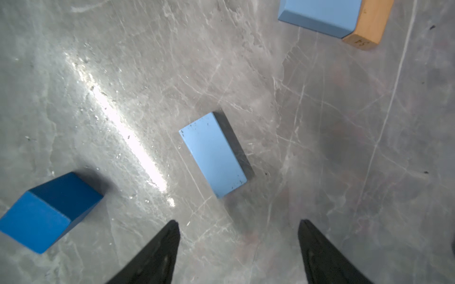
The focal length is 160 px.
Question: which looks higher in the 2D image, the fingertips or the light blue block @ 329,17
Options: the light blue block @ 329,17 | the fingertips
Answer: the light blue block @ 329,17

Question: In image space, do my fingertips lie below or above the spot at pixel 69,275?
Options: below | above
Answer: above

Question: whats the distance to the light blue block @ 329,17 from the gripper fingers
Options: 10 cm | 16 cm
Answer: 16 cm

